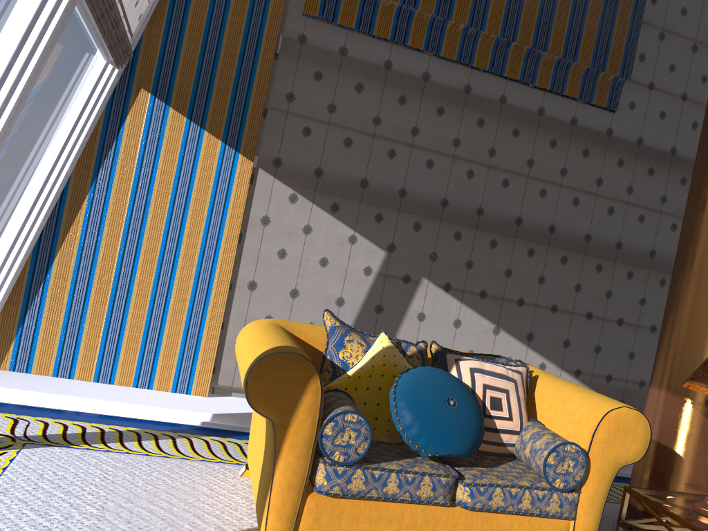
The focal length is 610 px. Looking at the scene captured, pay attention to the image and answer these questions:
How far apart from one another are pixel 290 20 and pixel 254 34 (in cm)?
29

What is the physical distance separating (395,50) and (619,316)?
290cm

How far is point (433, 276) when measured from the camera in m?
4.77

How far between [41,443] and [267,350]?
1.53m

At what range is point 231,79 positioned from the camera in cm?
425

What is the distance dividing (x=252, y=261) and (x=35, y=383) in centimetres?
157

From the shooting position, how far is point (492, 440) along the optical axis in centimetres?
288

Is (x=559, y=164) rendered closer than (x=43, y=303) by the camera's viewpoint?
No

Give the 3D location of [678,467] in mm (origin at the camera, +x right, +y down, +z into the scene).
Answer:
(1710, 1074, 3367)

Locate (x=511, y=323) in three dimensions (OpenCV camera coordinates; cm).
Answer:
(117, 42, 498)

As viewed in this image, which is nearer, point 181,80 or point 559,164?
point 181,80

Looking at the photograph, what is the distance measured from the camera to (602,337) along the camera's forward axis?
17.1 ft

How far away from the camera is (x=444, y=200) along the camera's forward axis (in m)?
4.76

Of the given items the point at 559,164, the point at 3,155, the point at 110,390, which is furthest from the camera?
the point at 3,155

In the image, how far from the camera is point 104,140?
405 centimetres

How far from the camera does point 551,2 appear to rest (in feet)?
15.5

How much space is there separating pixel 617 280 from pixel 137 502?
163 inches

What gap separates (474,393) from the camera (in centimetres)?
291

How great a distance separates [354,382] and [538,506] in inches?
37.5

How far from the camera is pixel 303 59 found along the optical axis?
440 centimetres

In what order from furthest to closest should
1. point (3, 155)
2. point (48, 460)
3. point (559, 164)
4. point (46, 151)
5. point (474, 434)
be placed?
point (3, 155) > point (46, 151) > point (559, 164) > point (48, 460) > point (474, 434)

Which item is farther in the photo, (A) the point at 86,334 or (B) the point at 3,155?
(B) the point at 3,155

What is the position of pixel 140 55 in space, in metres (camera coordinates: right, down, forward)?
(-1.51, -1.44, 4.08)
